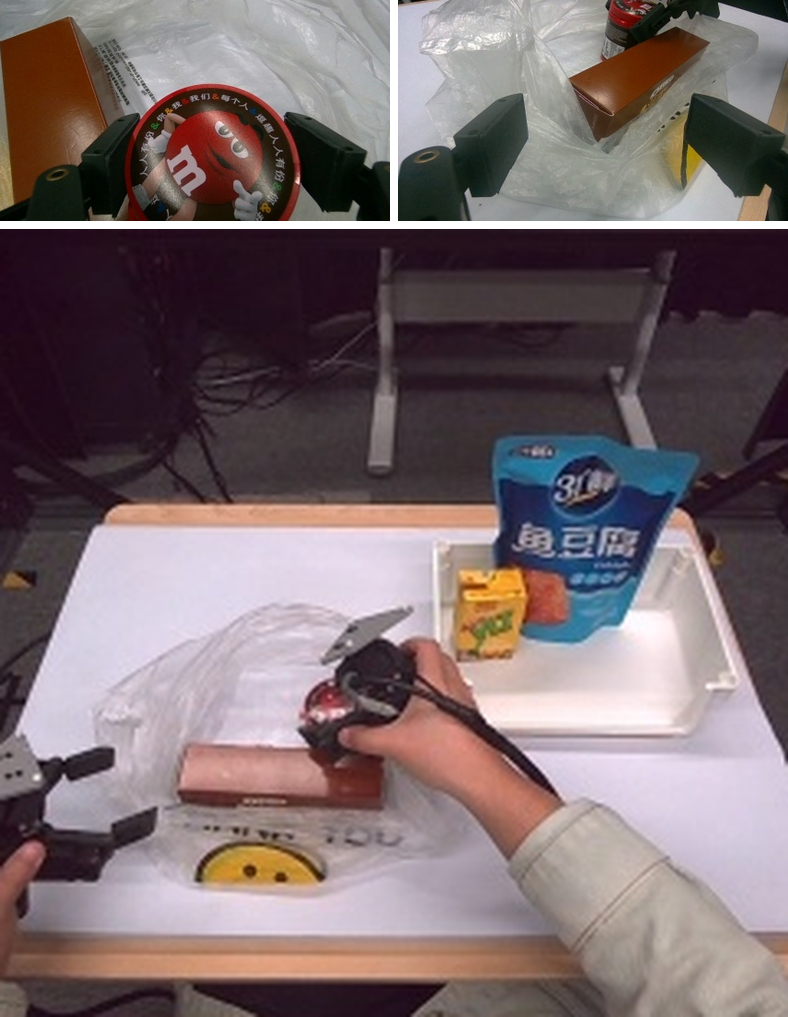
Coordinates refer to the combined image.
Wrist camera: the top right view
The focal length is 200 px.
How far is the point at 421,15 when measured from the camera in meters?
0.300

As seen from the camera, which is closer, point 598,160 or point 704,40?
point 598,160

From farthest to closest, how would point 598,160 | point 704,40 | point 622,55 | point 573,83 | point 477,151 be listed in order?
1. point 704,40
2. point 622,55
3. point 573,83
4. point 598,160
5. point 477,151

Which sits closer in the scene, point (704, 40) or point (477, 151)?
point (477, 151)

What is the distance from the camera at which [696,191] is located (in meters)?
0.164

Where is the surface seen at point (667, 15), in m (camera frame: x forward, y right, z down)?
(0.209, 0.078, -0.100)

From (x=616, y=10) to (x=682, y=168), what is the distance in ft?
0.577

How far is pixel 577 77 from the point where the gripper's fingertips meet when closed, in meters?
0.058

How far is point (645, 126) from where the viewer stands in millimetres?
154

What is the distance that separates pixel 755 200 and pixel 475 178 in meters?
0.206

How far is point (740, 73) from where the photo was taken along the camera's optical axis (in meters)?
0.310

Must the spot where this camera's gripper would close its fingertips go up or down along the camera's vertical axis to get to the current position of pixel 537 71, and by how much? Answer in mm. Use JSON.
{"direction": "up", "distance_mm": 32}

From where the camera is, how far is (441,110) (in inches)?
6.92

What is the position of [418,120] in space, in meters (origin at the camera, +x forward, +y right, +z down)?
(0.176, -0.155, 0.009)

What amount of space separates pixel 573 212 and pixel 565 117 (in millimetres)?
68

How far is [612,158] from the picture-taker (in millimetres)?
125

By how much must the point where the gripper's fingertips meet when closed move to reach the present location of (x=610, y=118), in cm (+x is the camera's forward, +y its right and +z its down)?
(3.0, 0.2, 0.4)

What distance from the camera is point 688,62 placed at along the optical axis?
0.208 m

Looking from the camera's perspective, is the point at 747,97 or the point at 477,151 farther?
the point at 747,97

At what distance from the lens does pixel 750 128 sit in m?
0.067

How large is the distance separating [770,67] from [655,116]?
0.317 meters

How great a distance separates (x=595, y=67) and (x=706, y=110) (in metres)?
0.105

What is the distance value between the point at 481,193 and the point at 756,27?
0.609 meters

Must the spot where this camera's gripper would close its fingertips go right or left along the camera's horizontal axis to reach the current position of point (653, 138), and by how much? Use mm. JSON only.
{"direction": "right", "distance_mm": 35}

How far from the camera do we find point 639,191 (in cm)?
15.2

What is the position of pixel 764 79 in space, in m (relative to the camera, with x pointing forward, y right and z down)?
(0.306, 0.265, -0.048)

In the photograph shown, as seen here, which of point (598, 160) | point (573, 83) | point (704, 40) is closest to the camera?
point (598, 160)
